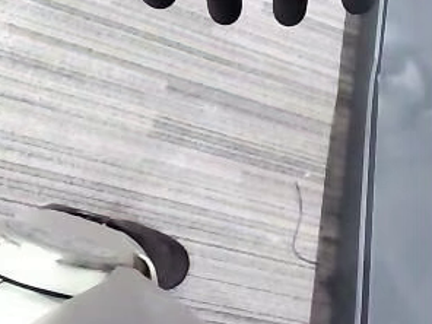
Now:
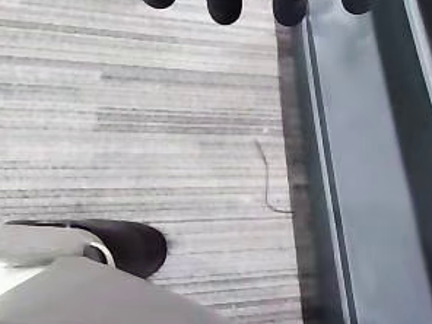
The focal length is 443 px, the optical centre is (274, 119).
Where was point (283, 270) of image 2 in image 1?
[295, 321]
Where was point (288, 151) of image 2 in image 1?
[325, 200]
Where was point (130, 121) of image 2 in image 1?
[183, 135]
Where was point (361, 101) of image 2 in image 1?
[412, 171]
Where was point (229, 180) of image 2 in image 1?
[262, 215]
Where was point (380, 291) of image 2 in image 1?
out of view
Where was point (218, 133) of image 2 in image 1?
[262, 166]
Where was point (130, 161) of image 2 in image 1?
[174, 173]
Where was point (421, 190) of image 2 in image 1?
out of view
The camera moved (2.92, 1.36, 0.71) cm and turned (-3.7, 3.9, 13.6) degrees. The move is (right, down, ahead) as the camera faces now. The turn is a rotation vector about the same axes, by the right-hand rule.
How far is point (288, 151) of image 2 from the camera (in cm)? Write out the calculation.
Same point in image 1: (325, 200)
Lens distortion: small
With the camera's turn undone = (325, 200) rotated by (3.7, -3.9, -13.6) degrees = (309, 160)
Disparity in x = 309 - 288 = 21 px
Pixels from centre = 309 - 274 = 35 px
Depth = (focal length × move right - pixels from centre × move ahead) / disparity = (443 × 2.92 - 35 × 0.71) / 21 = (1293.56 - 24.85) / 21 = 1268.71 / 21 = 60.4 cm
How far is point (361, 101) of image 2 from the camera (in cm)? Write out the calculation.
Same point in image 1: (412, 171)
Lens distortion: small
With the camera's turn undone = (412, 171) rotated by (3.7, -3.9, -13.6) degrees = (384, 112)
Disparity in x = 384 - 361 = 23 px
Pixels from centre = 384 - 274 = 110 px
Depth = (focal length × move right - pixels from centre × move ahead) / disparity = (443 × 2.92 - 110 × 0.71) / 23 = (1293.56 - 78.1) / 23 = 1215.46 / 23 = 52.8 cm
